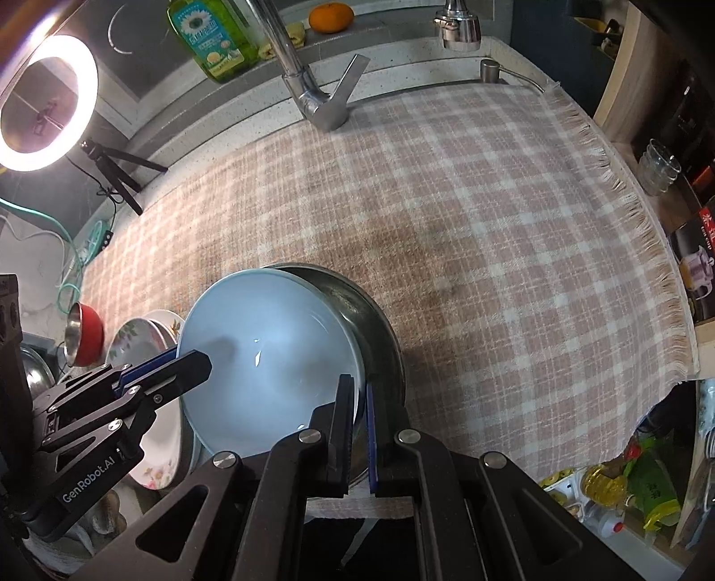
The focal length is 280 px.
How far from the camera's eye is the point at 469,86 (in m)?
0.248

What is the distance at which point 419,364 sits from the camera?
20.1 centimetres

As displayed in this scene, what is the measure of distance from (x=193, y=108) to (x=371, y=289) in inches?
18.29

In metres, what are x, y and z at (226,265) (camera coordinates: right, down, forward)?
(-0.137, -0.046, 0.260)

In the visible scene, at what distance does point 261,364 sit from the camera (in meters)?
0.153

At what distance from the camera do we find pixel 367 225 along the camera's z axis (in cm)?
23.3

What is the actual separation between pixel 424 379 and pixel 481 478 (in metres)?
0.138

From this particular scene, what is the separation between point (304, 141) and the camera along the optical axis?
0.277 m

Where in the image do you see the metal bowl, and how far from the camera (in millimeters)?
(370, 322), 137 millimeters

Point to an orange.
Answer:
(330, 17)

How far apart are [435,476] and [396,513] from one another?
17.5cm

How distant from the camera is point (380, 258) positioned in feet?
0.741

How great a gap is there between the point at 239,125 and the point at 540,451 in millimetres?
609

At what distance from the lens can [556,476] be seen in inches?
6.15

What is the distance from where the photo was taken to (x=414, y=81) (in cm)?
31.2

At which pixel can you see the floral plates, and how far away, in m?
(143, 337), 0.220 m

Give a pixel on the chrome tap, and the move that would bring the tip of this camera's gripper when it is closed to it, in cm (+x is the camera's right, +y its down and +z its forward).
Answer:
(312, 90), offset (-5.7, -29.7, 11.7)

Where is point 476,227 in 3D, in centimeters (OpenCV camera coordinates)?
(9.9, -7.0, 21.2)

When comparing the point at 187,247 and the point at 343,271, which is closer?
the point at 343,271

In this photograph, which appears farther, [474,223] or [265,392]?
[474,223]

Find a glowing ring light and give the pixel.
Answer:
[46,104]
